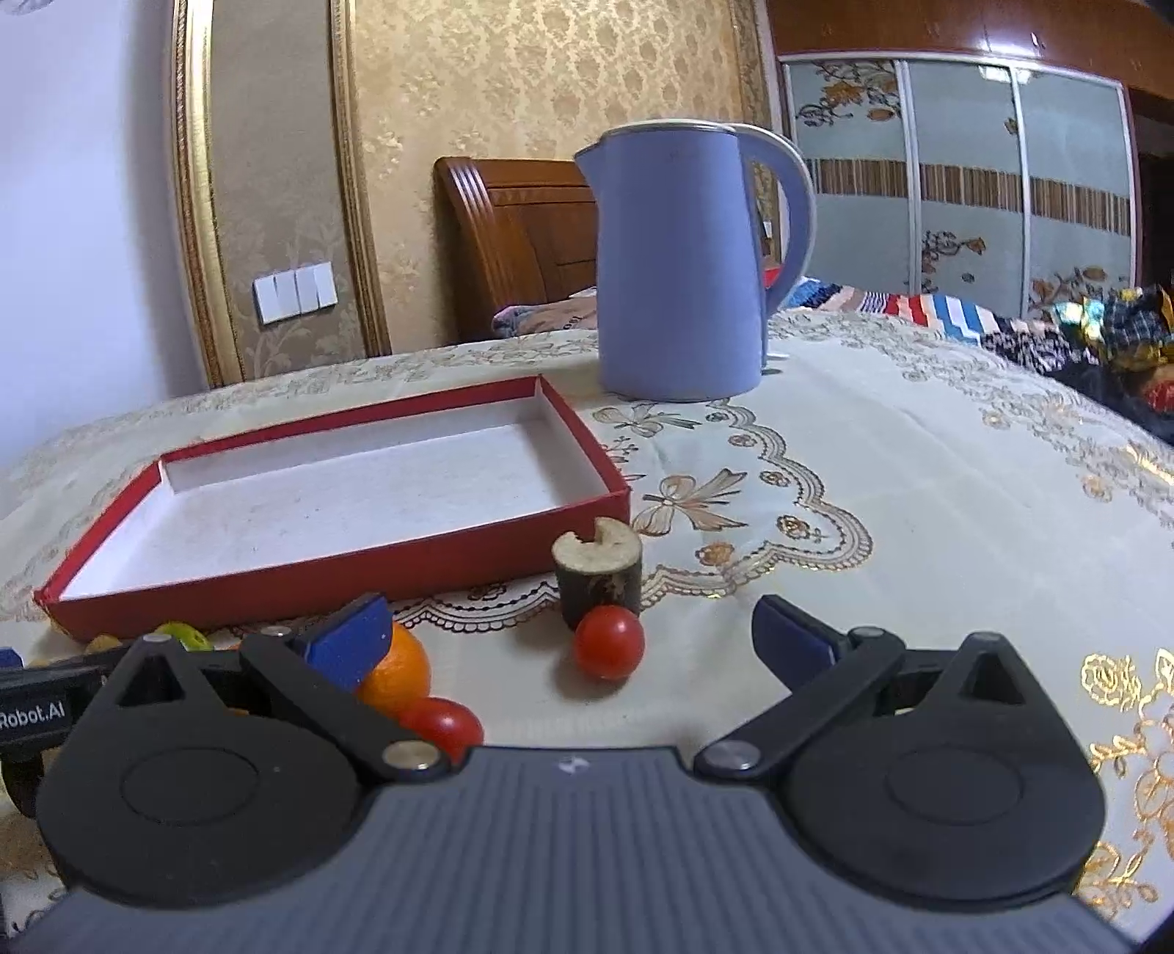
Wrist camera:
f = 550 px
width across the red tomato at pixel <609, 637>	2.5 cm
depth of the blue kettle	41.3 cm
more distant: the red tomato at pixel <609, 637> or the red box at pixel <442, 492>	the red box
